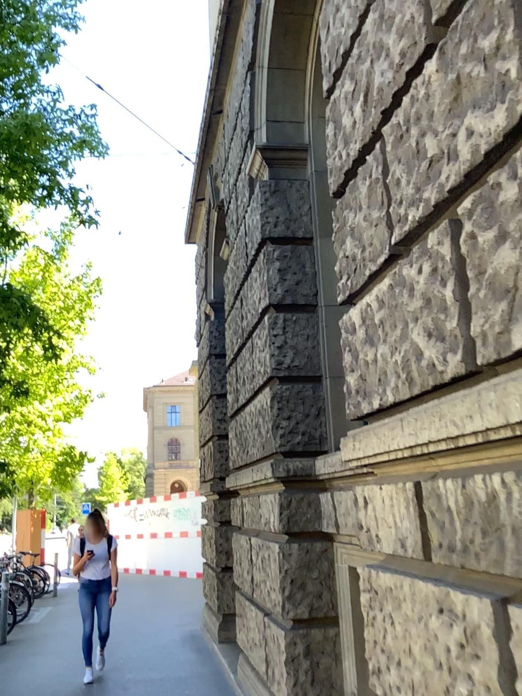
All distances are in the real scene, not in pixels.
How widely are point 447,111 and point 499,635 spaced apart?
4.53ft

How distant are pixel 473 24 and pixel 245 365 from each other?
3.39m

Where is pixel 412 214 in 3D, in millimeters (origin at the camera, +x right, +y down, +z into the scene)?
(481, -426, 2173)

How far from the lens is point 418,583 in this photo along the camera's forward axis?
2.14 m

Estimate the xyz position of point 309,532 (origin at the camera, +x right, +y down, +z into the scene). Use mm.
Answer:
(308, 1172, 4384)

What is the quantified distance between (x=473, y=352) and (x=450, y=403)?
0.18 meters

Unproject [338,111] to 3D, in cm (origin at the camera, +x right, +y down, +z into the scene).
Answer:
(34, -103, 296)

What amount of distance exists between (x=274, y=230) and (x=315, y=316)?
0.69 meters

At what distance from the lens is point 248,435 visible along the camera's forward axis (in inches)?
191

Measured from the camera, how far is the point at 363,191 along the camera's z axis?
2624 mm

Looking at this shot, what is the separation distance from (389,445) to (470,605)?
650mm

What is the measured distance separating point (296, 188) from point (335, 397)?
62.0 inches

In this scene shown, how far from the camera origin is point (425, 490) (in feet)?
6.91

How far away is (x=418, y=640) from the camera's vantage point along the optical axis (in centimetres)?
215

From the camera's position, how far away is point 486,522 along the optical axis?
175 cm

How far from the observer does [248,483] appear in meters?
4.83

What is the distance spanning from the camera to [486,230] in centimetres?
172

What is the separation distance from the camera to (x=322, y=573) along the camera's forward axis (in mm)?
4399
